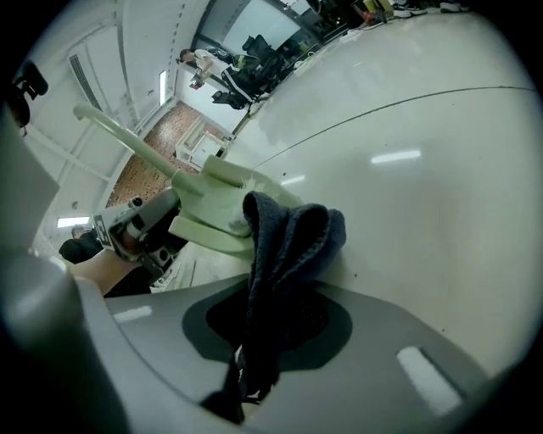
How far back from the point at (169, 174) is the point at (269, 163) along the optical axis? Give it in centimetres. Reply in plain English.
Depth difference is 16 centimeters.
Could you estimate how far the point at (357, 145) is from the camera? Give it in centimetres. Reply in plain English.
It's 11 centimeters away.
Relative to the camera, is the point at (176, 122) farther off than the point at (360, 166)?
yep
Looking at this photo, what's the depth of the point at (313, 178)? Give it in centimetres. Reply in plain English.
It's 15 centimeters away.
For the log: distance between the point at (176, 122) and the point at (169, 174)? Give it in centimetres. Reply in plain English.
The distance is about 491 centimeters.
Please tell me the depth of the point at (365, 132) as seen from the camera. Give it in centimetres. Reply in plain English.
Around 11 centimeters.
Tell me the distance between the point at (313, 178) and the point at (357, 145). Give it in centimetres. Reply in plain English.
Around 6 centimeters.
